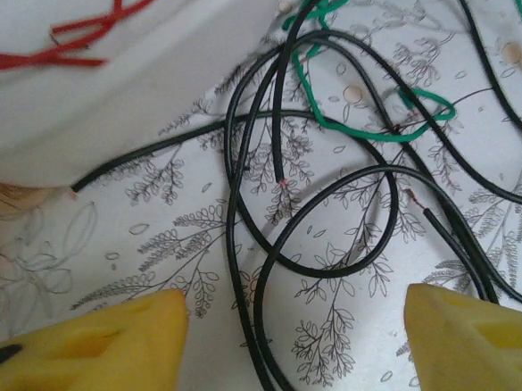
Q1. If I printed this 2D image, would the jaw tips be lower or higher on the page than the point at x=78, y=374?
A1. The jaw tips are higher in the 2D image.

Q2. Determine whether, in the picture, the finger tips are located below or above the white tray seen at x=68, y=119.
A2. The finger tips appear below the white tray seen at x=68, y=119 in the picture.

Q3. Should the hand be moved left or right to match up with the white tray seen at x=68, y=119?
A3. I'm going with left.

